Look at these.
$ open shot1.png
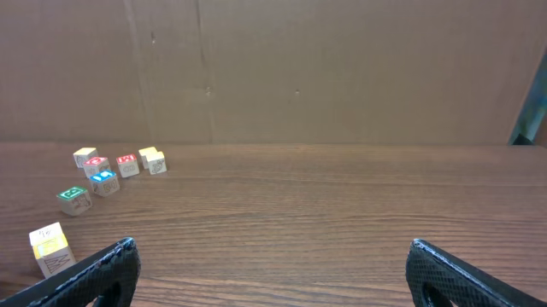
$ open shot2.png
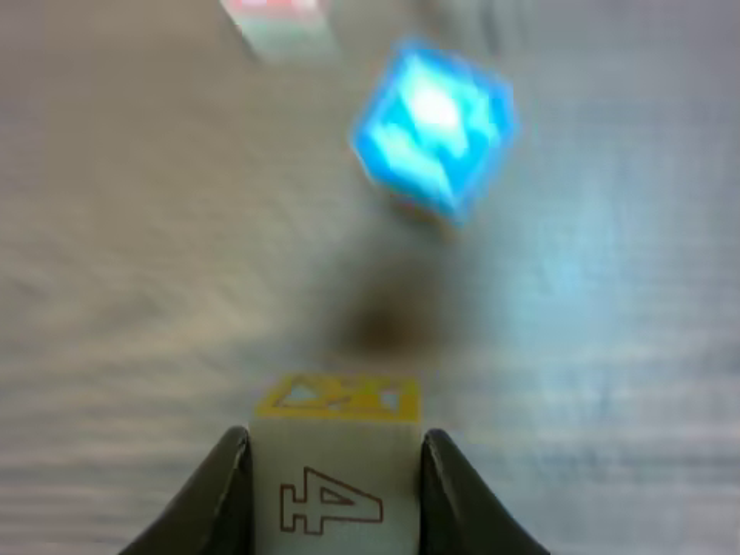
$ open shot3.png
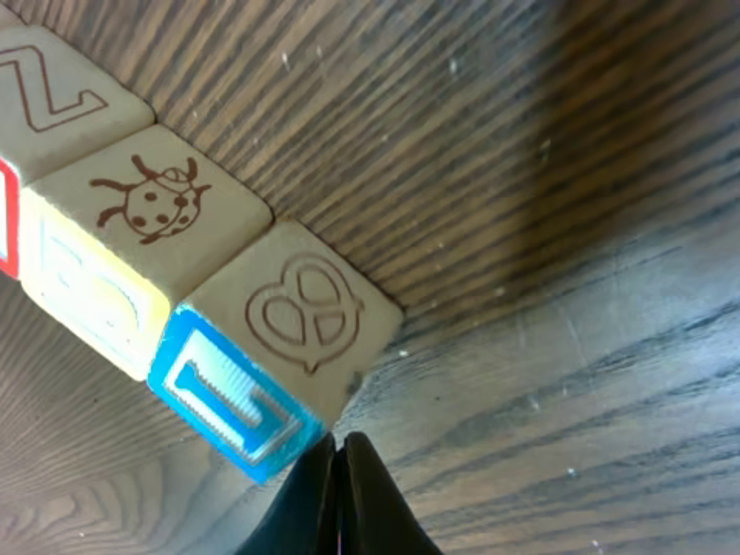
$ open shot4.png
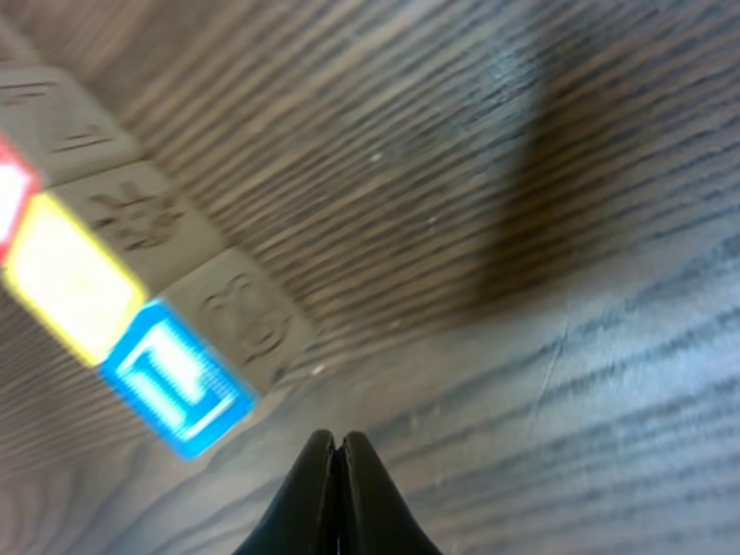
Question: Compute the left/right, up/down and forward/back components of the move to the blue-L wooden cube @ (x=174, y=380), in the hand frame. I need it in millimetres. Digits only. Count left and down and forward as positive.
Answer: [+33, -9, +13]

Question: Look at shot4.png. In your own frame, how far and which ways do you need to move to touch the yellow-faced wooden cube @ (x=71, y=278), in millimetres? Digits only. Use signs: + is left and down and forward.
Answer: [+54, -28, +21]

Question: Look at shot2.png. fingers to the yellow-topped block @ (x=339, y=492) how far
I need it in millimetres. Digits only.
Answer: 11

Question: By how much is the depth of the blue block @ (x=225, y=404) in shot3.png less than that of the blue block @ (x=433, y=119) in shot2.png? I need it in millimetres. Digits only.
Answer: 36

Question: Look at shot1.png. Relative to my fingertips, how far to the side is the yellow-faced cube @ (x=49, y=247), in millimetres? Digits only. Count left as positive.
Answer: +250

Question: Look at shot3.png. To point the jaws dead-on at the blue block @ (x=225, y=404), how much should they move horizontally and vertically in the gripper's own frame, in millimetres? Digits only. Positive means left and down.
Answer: [+18, -17]

